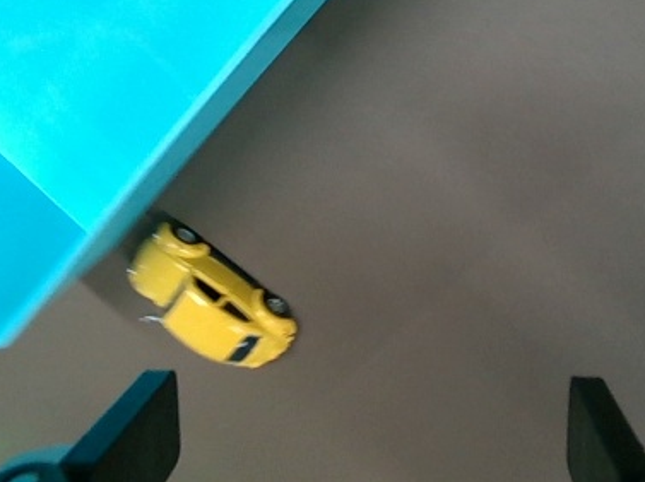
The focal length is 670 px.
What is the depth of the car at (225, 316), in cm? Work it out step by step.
Real span ≈ 10.7 cm
Endpoints: (137, 248), (278, 356)
Apparent span = √((278 − 137)² + (356 − 248)²) = 178 px
Distance = focal length × real span / apparent span = 670 × 10.7 / 178 = 40.3 cm
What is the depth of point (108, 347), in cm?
44.6
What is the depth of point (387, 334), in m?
0.41
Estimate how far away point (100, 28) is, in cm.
37.9
